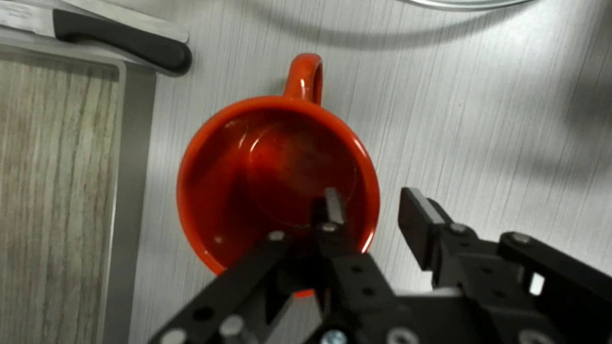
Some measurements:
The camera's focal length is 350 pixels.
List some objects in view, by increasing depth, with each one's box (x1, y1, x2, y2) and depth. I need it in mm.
1. red mug: [177, 54, 380, 275]; 213 mm
2. black handled knife: [0, 0, 192, 74]; 229 mm
3. wooden tray: [0, 40, 155, 344]; 256 mm

